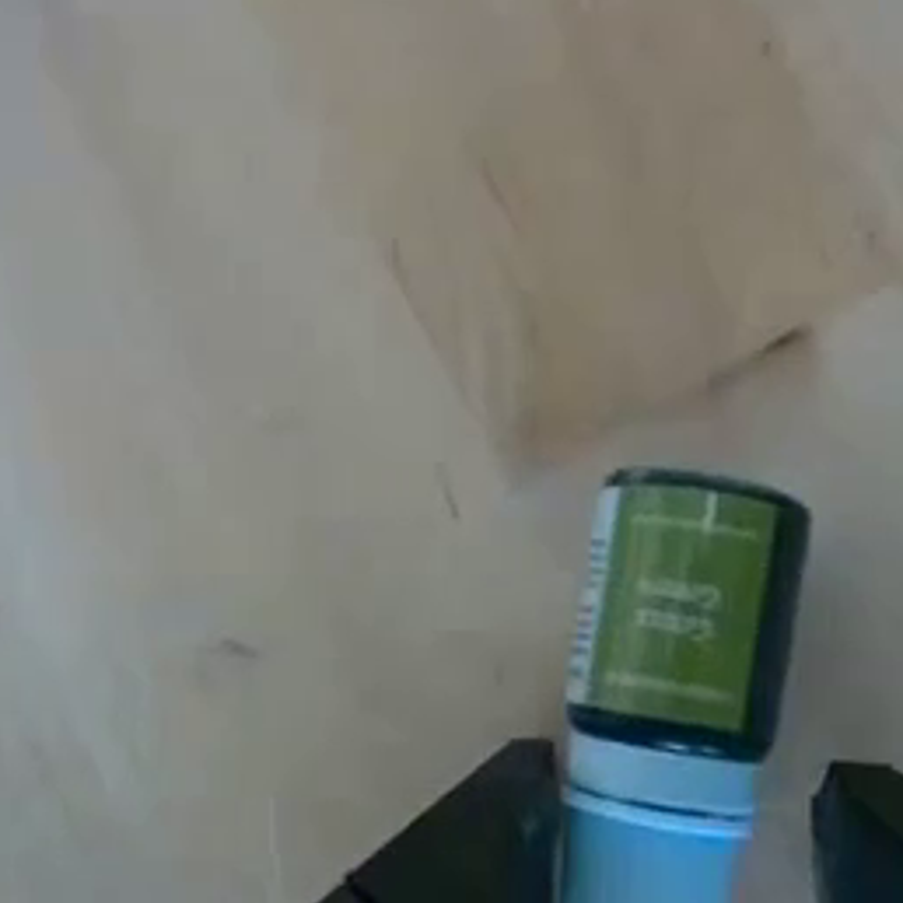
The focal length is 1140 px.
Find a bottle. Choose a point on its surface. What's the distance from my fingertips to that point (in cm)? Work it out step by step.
Where the fingertips would meet: pixel (692, 796), depth ≈ 11.0 cm
Bottle: pixel (684, 638), depth ≈ 9.8 cm
Ahead = object depth − fingertip depth = 9.8 − 11.0 = -1.2 cm
Right of the fingertips ≈ -0.2 cm
Down from the fingertips ≈ -1.6 cm
Total distance = √(ahead² + right² + down²) = √((-1.2)² + (-0.2)² + (-1.6)²) = 2.0 cm
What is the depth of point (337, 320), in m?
0.122
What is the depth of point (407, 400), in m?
0.121
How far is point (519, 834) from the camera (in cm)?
8.5
